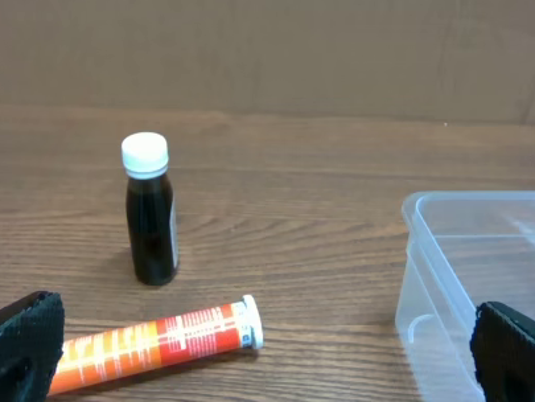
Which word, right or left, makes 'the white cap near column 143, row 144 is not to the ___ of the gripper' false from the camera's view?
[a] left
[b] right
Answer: a
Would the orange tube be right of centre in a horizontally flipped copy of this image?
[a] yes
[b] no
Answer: a
